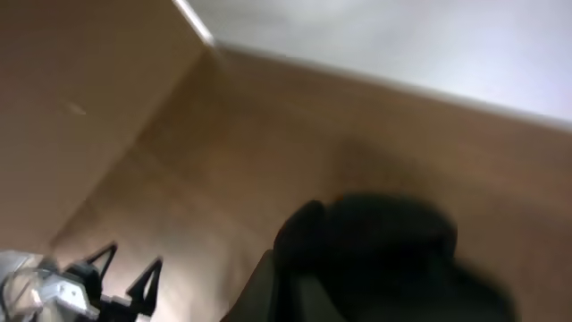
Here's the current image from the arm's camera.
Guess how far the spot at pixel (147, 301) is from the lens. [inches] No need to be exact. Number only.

18

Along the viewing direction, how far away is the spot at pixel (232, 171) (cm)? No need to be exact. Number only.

68

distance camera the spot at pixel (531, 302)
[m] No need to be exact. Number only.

0.38

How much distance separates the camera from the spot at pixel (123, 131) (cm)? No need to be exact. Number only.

87

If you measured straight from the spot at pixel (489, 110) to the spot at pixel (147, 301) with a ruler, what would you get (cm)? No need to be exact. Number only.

66

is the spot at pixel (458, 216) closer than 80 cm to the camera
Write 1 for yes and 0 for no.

1

